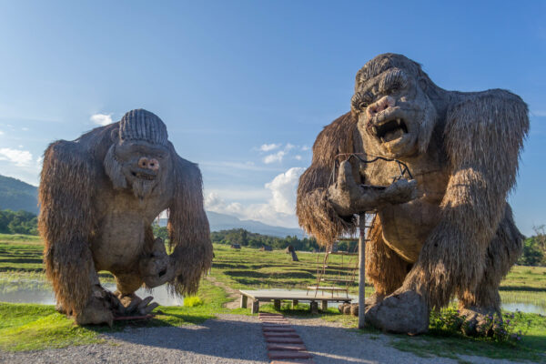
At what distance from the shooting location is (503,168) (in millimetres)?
5031

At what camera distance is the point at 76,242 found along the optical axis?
472cm

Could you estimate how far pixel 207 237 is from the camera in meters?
5.75

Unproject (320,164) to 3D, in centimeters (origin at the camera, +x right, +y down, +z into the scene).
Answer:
(74, -28, 631)

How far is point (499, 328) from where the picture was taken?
16.2 feet

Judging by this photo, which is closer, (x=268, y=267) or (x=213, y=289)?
(x=213, y=289)

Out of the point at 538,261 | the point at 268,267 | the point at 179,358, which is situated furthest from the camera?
the point at 538,261

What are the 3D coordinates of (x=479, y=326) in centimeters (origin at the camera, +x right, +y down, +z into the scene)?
(262, 183, 516)

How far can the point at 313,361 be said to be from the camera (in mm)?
3939

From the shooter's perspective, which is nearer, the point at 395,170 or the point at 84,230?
the point at 84,230

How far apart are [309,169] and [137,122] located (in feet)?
8.71

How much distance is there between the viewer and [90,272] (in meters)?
4.80

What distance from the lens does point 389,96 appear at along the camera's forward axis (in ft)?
17.8

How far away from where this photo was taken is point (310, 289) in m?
9.29

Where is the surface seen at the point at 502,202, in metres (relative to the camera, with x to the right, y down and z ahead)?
(2.84, 0.25, 5.03)

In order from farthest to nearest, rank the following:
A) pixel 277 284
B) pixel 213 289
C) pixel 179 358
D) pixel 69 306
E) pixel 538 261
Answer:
pixel 538 261, pixel 277 284, pixel 213 289, pixel 69 306, pixel 179 358

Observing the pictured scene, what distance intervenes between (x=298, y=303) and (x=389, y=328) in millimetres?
4306

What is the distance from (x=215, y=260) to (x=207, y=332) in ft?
46.8

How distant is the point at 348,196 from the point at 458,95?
238 cm

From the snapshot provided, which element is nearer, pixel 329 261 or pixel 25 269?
pixel 25 269

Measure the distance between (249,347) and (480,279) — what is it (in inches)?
114

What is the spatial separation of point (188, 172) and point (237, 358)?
2.72m

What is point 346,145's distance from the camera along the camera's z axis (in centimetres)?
644
